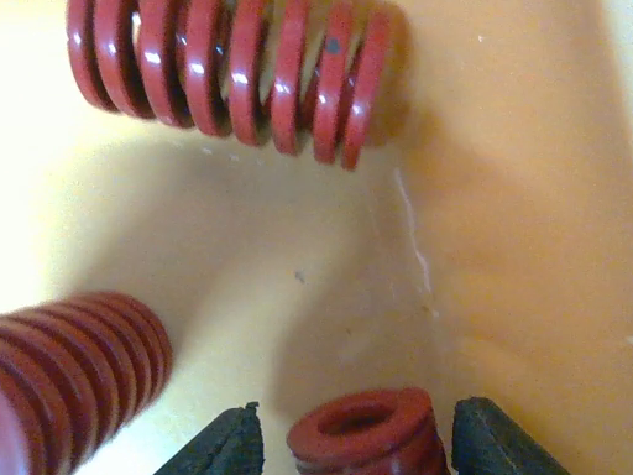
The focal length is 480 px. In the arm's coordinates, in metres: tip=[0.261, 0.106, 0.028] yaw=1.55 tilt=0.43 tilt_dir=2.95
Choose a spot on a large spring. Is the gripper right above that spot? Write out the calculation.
Large spring: pixel (50, 390)
Going straight down, the gripper lands at: (346, 428)
Gap right in the picture ≈ -0.042 m
Gap up in the picture ≈ 0.017 m
Picture right, in the arm's axes = (cos(yaw), sin(yaw)) = (cos(1.55), sin(1.55)) = (0.021, 1.000)
Picture up, in the arm's axes = (-sin(yaw), cos(yaw)) = (-1.000, 0.021)
Move = gap right * picture right + gap up * picture up = -0.042 * (0.021, 1.000) + 0.017 * (-1.000, 0.021) = (-0.018, -0.042) m
New position = tip + move = (0.261, 0.106) + (-0.018, -0.042) = (0.243, 0.064) m
Distance to move = sqrt((-0.018)^2 + (-0.042)^2) = 0.046 m
Lined up (within 0.02 m)? 0.046 >= 0.02, so no
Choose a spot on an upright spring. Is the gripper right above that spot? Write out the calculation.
Upright spring: pixel (370, 464)
Going straight down, the gripper lands at: (346, 428)
Gap right in the picture ≈ 0.002 m
Gap up in the picture ≈ 0.000 m
Picture right, in the arm's axes = (cos(yaw), sin(yaw)) = (cos(1.55), sin(1.55)) = (0.021, 1.000)
Picture up, in the arm's axes = (-sin(yaw), cos(yaw)) = (-1.000, 0.021)
Move = gap right * picture right + gap up * picture up = 0.002 * (0.021, 1.000) + 0.000 * (-1.000, 0.021) = (0.000, 0.002) m
New position = tip + move = (0.261, 0.106) + (0.000, 0.002) = (0.261, 0.108) m
Distance to move = sqrt(0.000^2 + 0.002^2) = 0.002 m
Lined up (within 0.02 m)? 0.002 < 0.02, so yes
